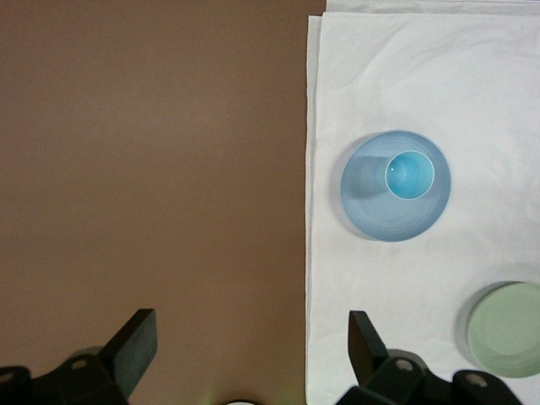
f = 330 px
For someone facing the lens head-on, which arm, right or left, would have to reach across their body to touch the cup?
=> right
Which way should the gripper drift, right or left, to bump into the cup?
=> right
